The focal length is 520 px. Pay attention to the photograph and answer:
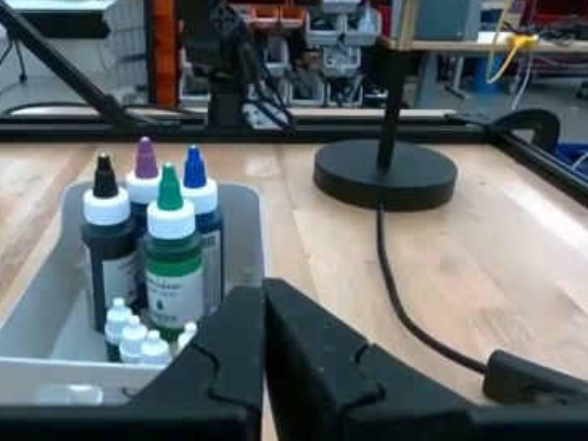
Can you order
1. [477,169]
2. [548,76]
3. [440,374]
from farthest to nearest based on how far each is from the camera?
1. [548,76]
2. [477,169]
3. [440,374]

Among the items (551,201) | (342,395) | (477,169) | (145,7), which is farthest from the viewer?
(145,7)

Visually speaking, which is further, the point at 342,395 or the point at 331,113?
the point at 331,113

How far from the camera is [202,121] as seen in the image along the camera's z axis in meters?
0.722

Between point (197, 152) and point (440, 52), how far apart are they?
208.0 cm

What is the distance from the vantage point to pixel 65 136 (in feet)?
2.207

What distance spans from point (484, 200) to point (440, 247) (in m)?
0.129

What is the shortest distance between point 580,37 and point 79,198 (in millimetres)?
2592

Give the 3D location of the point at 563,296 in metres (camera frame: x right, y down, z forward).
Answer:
(0.199, 0.057, 0.430)

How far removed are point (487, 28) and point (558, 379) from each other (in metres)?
2.305

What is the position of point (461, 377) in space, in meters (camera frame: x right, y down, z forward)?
(0.099, 0.095, 0.337)

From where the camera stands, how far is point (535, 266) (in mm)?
467

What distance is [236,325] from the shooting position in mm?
81

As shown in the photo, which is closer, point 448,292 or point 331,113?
point 448,292

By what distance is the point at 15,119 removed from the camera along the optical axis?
0.694 m

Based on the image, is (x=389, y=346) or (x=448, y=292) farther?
(x=448, y=292)

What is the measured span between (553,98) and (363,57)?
2.139m

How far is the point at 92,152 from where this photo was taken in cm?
64.7

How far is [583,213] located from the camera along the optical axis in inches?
22.47

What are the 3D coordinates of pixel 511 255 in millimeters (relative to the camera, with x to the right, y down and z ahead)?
(182, 29, 481)

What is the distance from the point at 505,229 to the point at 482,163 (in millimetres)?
185

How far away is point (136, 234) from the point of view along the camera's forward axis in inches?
12.49

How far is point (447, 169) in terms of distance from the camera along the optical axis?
58.4cm
